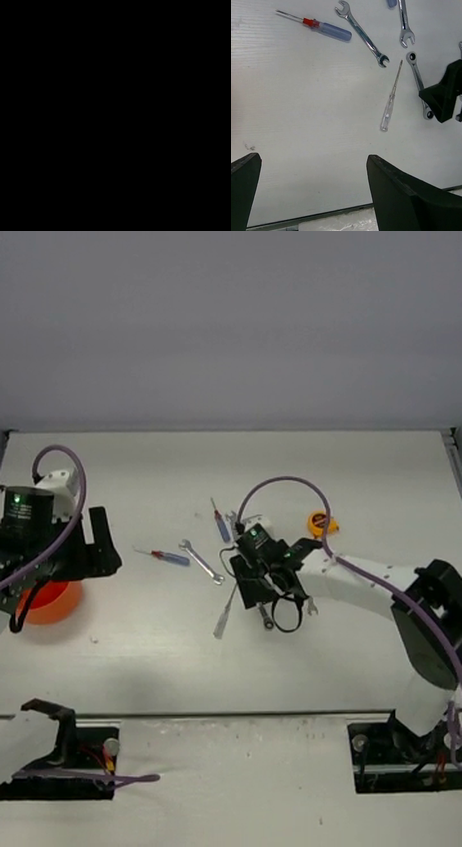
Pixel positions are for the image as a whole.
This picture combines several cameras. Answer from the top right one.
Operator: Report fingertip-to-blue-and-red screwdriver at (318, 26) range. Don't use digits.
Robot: Two hundred seventy-six millimetres.
